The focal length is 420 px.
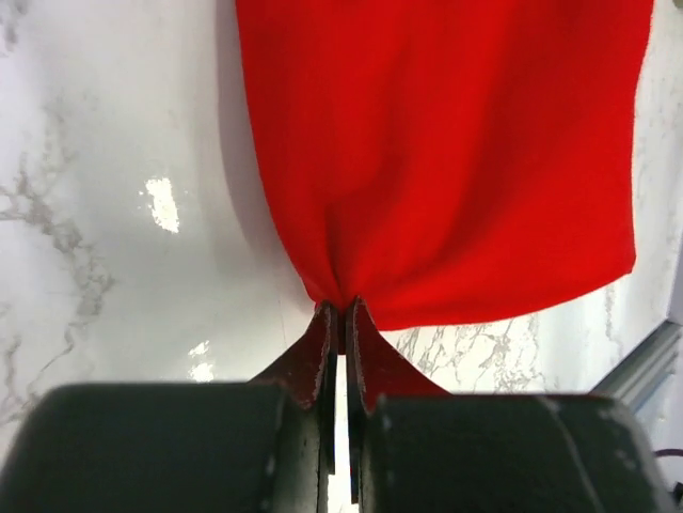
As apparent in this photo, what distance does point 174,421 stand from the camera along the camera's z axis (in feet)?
0.105

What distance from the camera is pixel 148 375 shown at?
13.5 cm

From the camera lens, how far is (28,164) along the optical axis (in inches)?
4.13

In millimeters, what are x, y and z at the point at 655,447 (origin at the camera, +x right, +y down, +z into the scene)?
(458, 280, 614)

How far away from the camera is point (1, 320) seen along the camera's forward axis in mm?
108

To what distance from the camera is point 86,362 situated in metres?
0.123

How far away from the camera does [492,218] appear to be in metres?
0.168

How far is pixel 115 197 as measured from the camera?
0.388 ft

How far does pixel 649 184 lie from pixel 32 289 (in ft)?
1.490

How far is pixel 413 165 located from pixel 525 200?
50 mm

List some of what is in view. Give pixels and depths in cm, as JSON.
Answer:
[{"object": "red t-shirt", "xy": [448, 150], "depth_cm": 16.3}]

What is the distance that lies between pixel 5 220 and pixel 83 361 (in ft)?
0.146

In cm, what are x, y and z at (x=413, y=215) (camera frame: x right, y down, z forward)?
(2.5, -1.6, 15.7)

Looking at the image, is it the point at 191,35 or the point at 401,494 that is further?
the point at 191,35

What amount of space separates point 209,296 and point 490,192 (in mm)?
114

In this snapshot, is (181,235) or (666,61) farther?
(666,61)

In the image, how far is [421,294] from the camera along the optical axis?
0.163m
